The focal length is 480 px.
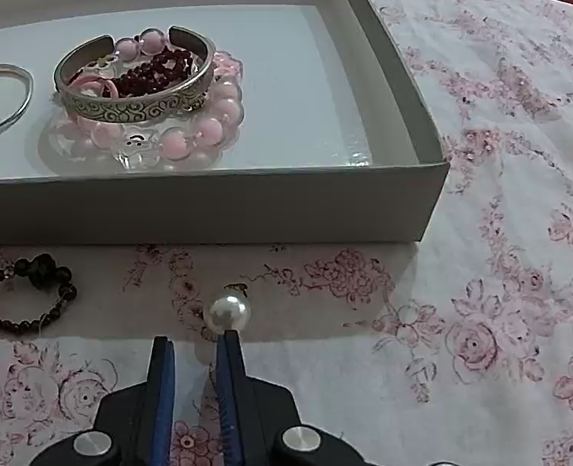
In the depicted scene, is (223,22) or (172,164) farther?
(223,22)

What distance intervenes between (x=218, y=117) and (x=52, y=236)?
0.076 metres

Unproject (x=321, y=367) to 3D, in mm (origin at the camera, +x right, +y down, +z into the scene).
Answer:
(10, 37, 128)

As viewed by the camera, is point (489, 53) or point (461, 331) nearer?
point (461, 331)

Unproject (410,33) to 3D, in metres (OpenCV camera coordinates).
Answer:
(0.076, -0.113, 0.254)

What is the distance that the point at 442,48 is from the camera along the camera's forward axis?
24.6 cm

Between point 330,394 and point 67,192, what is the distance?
3.61 inches

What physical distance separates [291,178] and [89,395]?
0.081 m

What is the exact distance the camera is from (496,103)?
0.214m

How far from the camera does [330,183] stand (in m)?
0.130

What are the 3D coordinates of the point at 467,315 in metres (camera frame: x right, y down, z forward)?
(0.058, 0.025, 0.141)

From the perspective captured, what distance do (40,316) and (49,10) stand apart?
22.6 cm

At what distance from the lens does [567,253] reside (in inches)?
6.26

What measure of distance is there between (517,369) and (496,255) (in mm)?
42

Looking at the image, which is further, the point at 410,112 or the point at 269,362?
the point at 410,112

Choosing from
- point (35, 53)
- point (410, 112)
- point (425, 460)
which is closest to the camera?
point (425, 460)

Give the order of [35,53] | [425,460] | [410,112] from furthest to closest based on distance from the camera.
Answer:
[35,53] > [410,112] > [425,460]

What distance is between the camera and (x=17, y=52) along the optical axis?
0.227 meters

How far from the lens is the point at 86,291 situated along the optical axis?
0.138 m

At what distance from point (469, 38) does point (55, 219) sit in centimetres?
24.9

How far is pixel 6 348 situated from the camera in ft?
0.401

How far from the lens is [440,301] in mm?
144

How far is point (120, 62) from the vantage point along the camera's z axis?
20.0 cm
